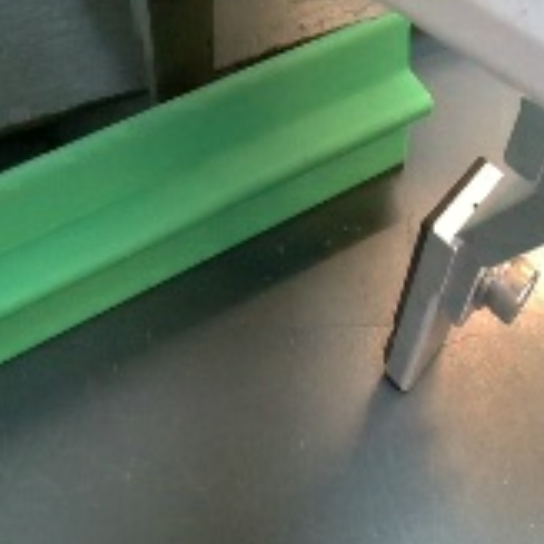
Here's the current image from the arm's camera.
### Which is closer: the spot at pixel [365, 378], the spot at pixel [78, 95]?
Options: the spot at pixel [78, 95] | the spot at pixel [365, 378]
the spot at pixel [365, 378]

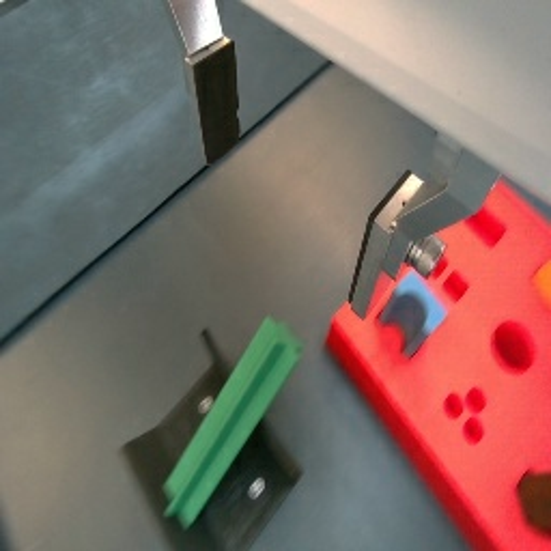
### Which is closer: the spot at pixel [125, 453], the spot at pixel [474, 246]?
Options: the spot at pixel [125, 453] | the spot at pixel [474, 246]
the spot at pixel [125, 453]

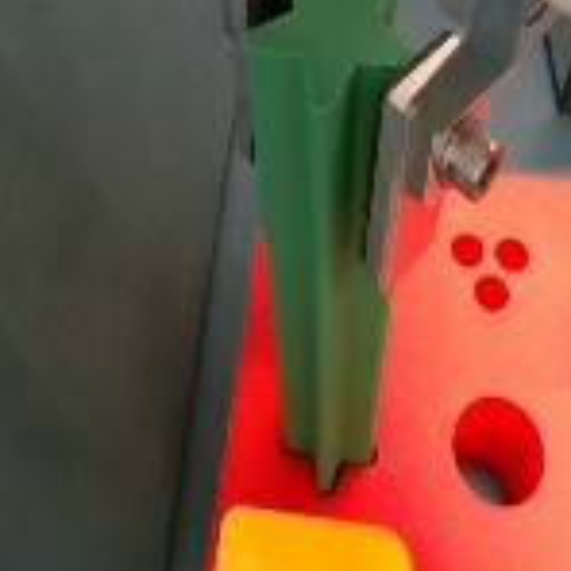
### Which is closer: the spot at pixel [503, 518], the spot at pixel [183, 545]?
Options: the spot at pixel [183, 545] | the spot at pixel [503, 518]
the spot at pixel [503, 518]

